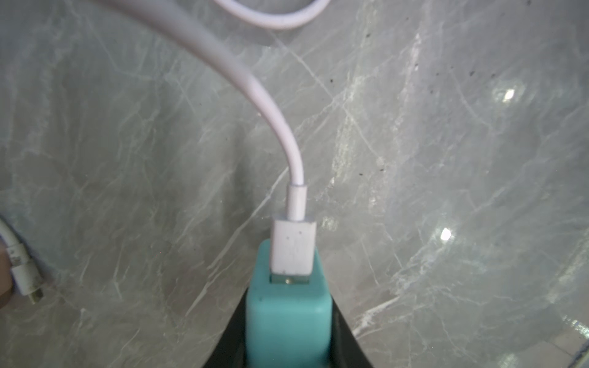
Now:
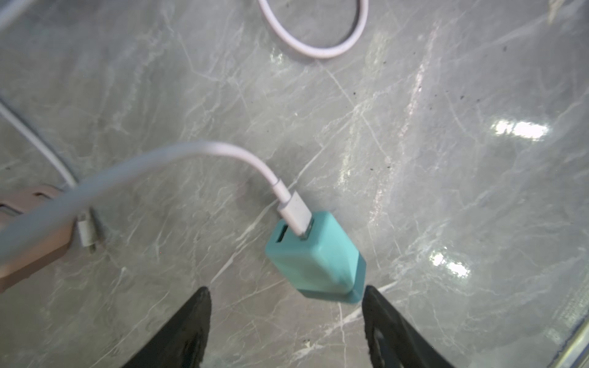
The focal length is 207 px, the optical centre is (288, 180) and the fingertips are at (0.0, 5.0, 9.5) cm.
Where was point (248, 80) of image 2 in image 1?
[191, 76]
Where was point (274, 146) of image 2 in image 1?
[236, 156]
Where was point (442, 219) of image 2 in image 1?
[449, 225]
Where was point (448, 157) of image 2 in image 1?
[455, 151]
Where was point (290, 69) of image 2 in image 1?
[245, 55]
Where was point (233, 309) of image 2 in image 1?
[216, 340]
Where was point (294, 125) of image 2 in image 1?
[259, 128]
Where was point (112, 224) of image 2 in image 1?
[58, 264]
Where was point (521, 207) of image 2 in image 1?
[545, 203]
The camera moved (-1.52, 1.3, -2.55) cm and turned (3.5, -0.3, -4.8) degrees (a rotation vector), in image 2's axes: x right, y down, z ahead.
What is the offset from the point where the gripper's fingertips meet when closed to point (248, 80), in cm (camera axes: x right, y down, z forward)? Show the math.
In image 1: (191, 76)
Lens distortion: small
With the camera's turn undone = (191, 76) rotated by (-3.5, 0.3, 4.8) degrees = (203, 84)
Parallax in x = 203 - 248 = -45 px
Pixels from centre = 203 - 288 = -85 px
Depth = (focal length * move right - pixels from centre * move ahead) / parallax = (207 * (-1.52) - (-85) * (-2.55)) / (-45) = (-314.64 - 216.75) / (-45) = -531.39 / (-45) = 11.8 cm
Right of the camera: about -2.3 cm
Down from the camera: about -5.4 cm
From the fingertips = (right, down, depth) - fingertips = (-2.3, -5.4, 11.8) - (0.0, 5.0, 9.5) = (-2.3, -10.4, 2.3) cm
Between the fingers? no
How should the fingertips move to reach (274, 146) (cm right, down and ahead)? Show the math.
In image 1: (236, 156)
Lens distortion: small
With the camera's turn undone = (236, 156) rotated by (-3.5, 0.3, 4.8) degrees = (239, 165)
Parallax in x = 239 - 274 = -35 px
Pixels from centre = 239 - 288 = -49 px
Depth = (focal length * move right - pixels from centre * move ahead) / parallax = (207 * (-1.52) - (-49) * (-2.55)) / (-35) = (-314.64 - 124.95) / (-35) = -439.59 / (-35) = 12.6 cm
Right of the camera = (x - centre x) * depth / focal length = (274 - 288) * 12.6 / 207 = -0.9 cm
Down from the camera = (y - centre y) * depth / focal length = (146 - 180) * 12.6 / 207 = -2.1 cm
From the fingertips = (right, down, depth) - fingertips = (-0.9, -2.1, 12.6) - (0.0, 5.0, 9.5) = (-0.9, -7.1, 3.1) cm
Between the fingers? no
